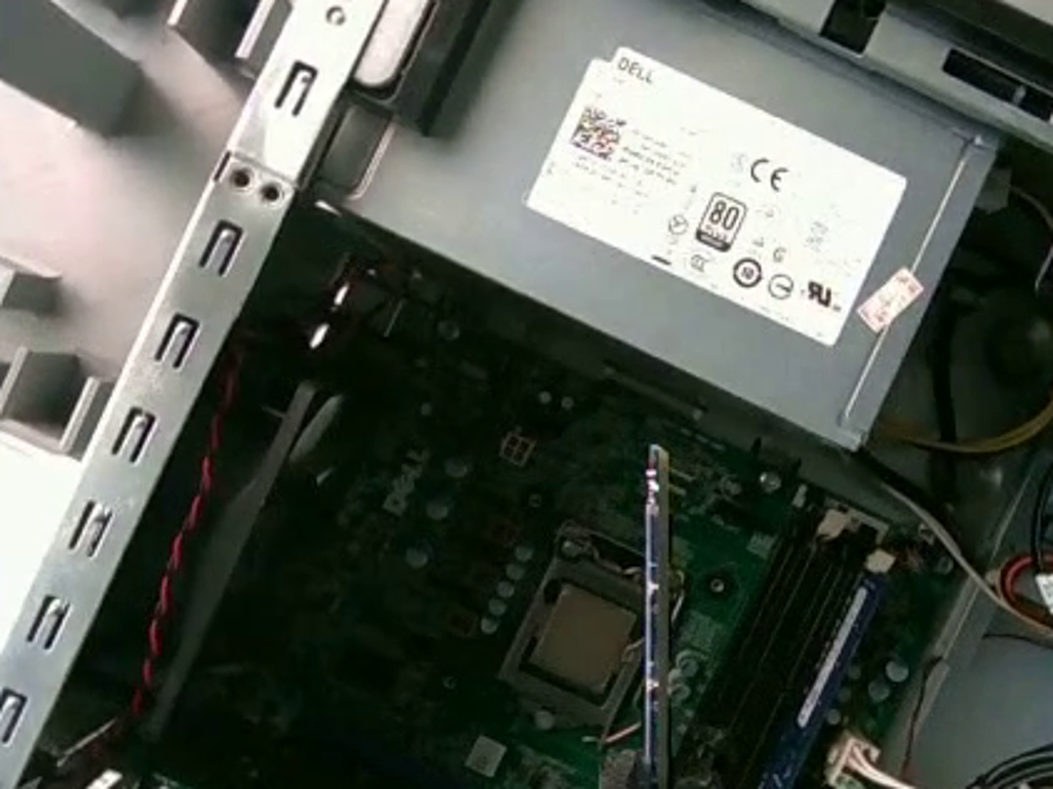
> I'm about to grab the grey power supply. How wide is it? Tell me briefly.
Around 3.0 inches across.
> What length does the grey power supply have? Tell me briefly.
close to 4.6 inches
> What's the distance to the grey power supply from the camera position? Tell me briefly.
Looks like 8.9 inches.
